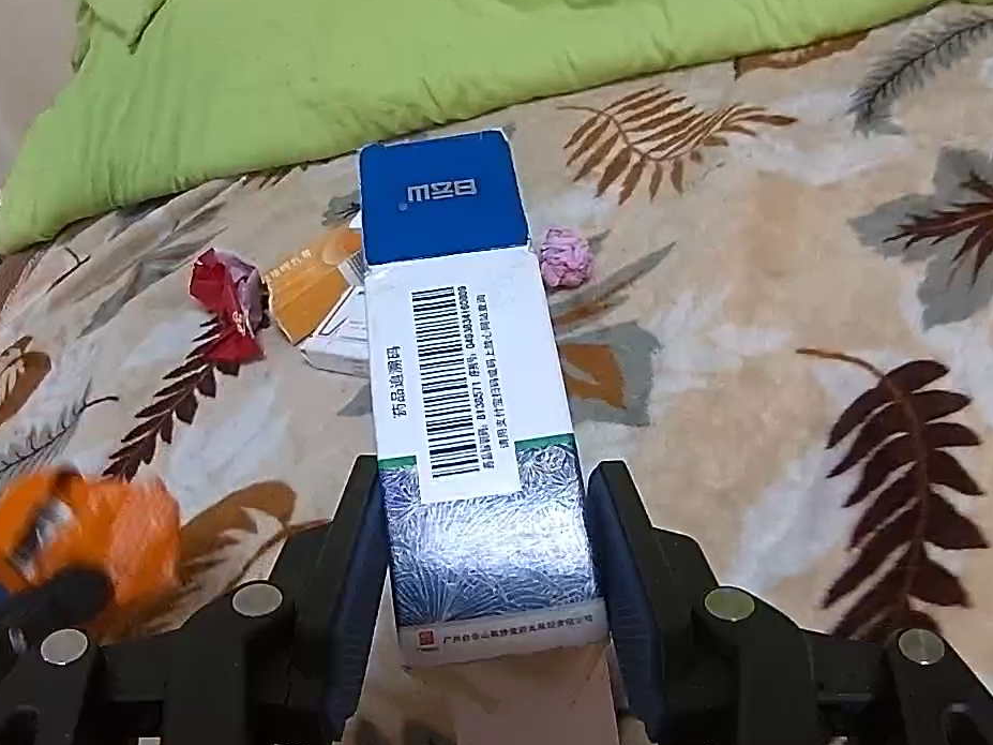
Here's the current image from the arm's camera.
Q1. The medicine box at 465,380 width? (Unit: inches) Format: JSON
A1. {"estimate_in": 1.4}

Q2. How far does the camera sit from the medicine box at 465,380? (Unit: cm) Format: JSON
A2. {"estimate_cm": 11.7}

